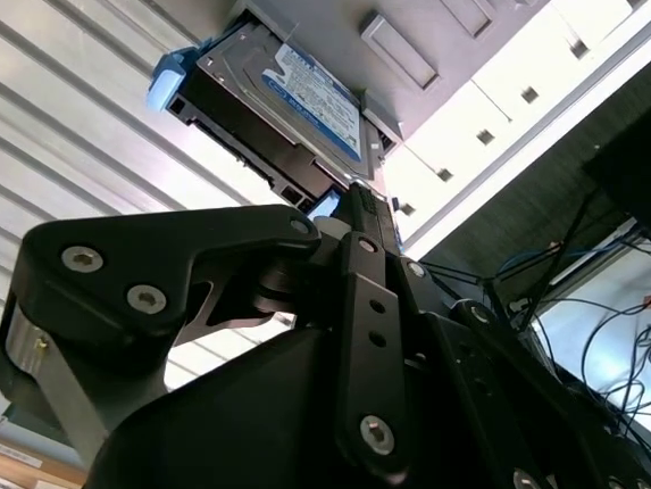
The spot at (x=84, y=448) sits 6.8 cm from the camera.
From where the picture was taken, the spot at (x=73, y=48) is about 30.1 cm away.
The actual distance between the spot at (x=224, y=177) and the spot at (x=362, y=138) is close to 14.7 cm.
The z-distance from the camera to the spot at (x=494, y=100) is 31.2 cm.
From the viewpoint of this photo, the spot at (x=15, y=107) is 32.4 cm away.
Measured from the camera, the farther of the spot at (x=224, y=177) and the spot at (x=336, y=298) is the spot at (x=224, y=177).
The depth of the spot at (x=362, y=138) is 24.1 cm.
